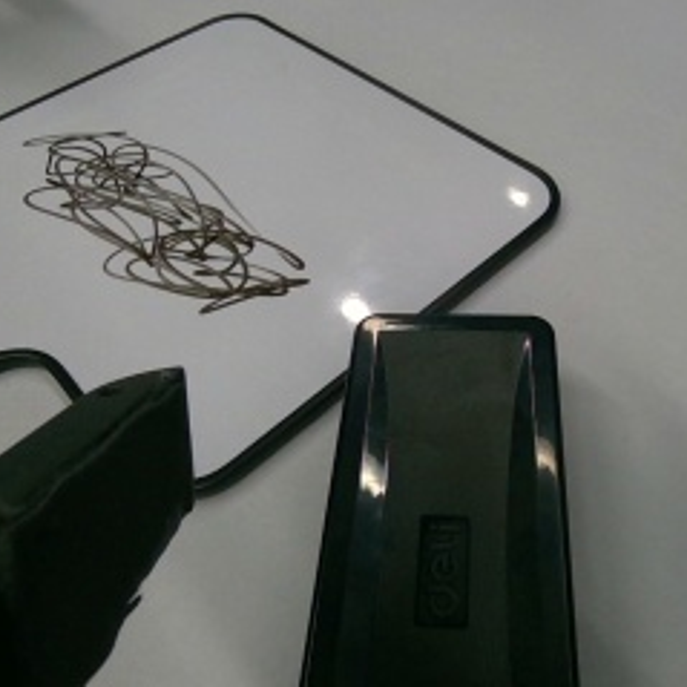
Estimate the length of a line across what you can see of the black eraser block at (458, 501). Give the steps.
Physical size ~ 4.7 cm
Opposite edges: (329, 501), (561, 501)
Size in pixels = 561 - 329 = 232 px
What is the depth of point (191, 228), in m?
0.209
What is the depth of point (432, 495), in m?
0.125
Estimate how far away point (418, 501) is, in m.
0.125
